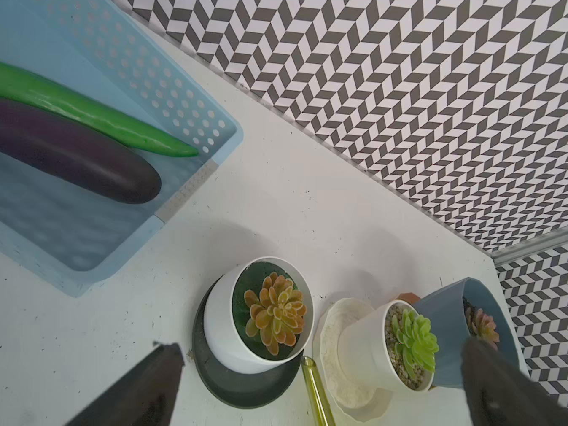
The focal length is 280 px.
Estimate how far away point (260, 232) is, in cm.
39.3
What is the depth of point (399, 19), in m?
0.422
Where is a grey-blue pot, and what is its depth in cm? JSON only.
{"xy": [441, 305], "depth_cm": 40.9}
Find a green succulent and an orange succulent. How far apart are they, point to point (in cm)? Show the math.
Green succulent: pixel (418, 347), depth: about 32.4 cm
Orange succulent: pixel (278, 308), depth: about 26.0 cm
Difference across the image: about 16.9 cm
Depth difference = 32.4 - 26.0 = 6.4 cm
Straight-line distance = sqrt(difference across the image^2 + depth difference^2) = sqrt(16.9^2 + 6.4^2) = 18.1 cm
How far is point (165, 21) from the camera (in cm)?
43.5
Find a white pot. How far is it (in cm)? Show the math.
Location: (224, 342)
Edge pixels: (205, 337), (310, 294)
Span in the image = sqrt((310 - 205)^2 + (337 - 294)^2) = 113 px
True span: about 11.1 cm
Depth = focal length * true span / span in the image = 280 * 11.1 / 113 = 27.5 cm
